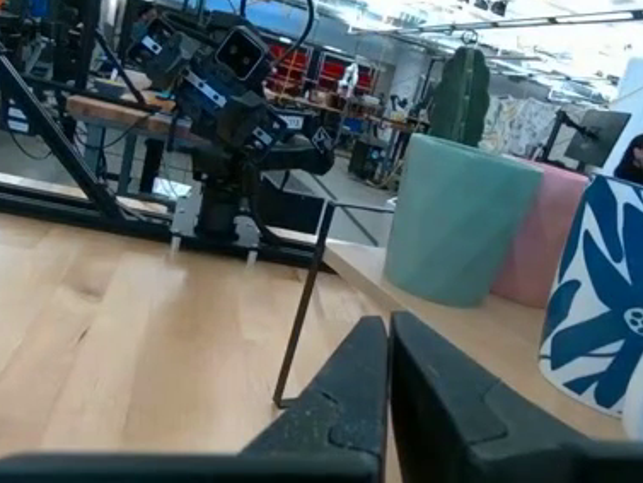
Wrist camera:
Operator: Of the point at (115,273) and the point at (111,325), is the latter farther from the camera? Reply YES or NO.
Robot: NO
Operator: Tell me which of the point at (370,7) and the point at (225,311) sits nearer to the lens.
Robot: the point at (225,311)
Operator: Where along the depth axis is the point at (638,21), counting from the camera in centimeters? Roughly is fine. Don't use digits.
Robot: four hundred ninety-eight centimetres
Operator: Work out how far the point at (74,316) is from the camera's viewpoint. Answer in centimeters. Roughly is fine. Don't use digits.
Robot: fifty-one centimetres
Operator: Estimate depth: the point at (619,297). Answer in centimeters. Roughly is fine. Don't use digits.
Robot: twenty-five centimetres
